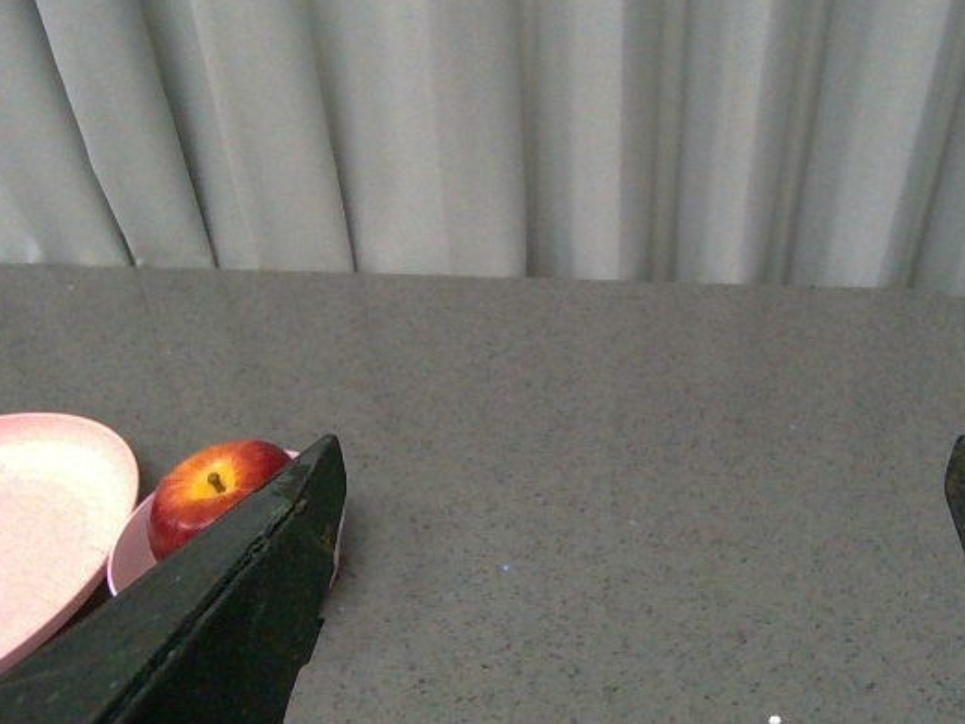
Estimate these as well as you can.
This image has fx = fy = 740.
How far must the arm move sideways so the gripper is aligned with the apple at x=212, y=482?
18.5 centimetres left.
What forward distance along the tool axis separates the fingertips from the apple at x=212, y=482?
18.9 centimetres.
